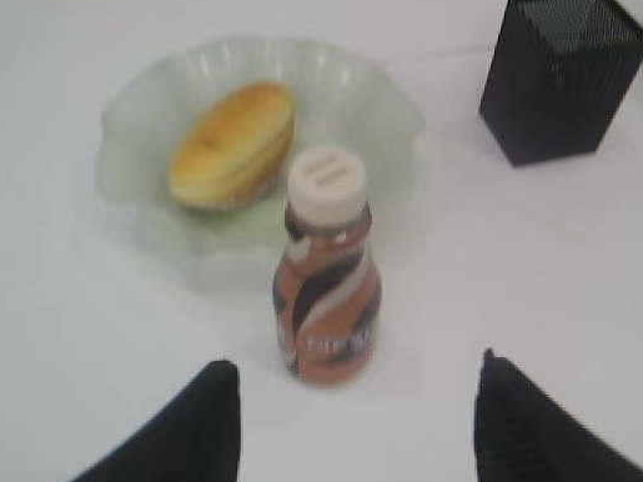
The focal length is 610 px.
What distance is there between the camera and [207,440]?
9.6 cm

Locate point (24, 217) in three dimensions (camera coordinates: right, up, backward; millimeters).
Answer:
(-206, 16, -439)

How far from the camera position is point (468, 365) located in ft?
1.213

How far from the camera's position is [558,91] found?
1.351 feet

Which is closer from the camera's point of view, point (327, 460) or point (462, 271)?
point (327, 460)

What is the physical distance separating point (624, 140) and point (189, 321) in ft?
1.192

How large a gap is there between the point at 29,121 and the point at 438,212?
328mm

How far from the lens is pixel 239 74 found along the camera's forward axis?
1.562 feet

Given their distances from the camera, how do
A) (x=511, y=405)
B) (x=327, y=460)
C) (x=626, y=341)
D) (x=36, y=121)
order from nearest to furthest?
(x=511, y=405)
(x=327, y=460)
(x=626, y=341)
(x=36, y=121)

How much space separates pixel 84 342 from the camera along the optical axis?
382 mm

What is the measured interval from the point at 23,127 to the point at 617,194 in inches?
17.99

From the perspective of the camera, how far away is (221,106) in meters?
0.417

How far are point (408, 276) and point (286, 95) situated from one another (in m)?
0.154

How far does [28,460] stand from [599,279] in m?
0.362

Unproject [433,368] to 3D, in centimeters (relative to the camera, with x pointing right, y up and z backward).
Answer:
(6.8, -7.7, -36.9)

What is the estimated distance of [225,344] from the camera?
0.380m

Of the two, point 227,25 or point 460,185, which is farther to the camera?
point 227,25

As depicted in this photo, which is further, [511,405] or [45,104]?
[45,104]

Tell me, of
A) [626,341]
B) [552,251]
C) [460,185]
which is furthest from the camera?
[460,185]

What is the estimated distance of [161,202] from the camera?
0.401 metres

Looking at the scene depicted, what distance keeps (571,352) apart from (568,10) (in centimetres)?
24.4

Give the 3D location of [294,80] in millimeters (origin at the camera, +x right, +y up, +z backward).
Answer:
(-21, 125, -482)

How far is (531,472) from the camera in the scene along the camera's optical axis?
0.088 meters
